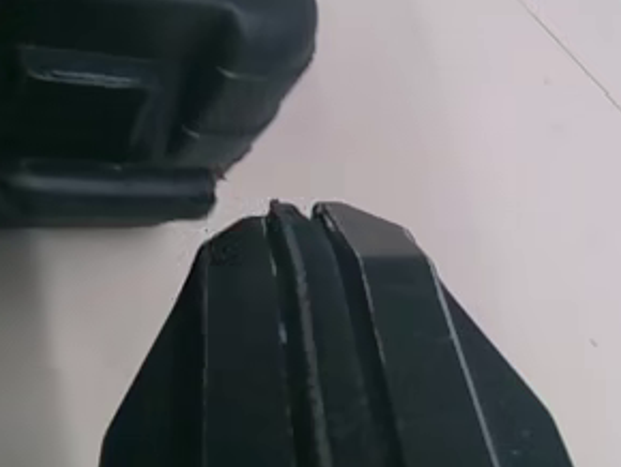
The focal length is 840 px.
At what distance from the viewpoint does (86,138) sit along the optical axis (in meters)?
0.105

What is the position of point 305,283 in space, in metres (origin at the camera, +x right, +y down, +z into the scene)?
(-0.001, 0.004, 0.072)

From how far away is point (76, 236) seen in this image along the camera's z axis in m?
0.148

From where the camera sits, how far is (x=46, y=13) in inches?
3.39

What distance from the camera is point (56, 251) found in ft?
0.476

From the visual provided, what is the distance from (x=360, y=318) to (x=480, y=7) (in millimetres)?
216

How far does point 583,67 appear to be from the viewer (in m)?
0.286

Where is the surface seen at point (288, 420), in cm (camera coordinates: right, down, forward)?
(-0.2, 1.4, 6.2)

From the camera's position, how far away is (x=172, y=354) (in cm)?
7.0

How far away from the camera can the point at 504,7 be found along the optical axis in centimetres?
27.3

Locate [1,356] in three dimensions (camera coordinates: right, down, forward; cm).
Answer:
(-4.9, 1.9, 13.1)

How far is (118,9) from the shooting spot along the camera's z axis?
90 mm

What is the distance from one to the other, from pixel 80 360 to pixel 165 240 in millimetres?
30

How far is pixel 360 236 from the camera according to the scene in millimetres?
78

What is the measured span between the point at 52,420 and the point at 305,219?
70 mm
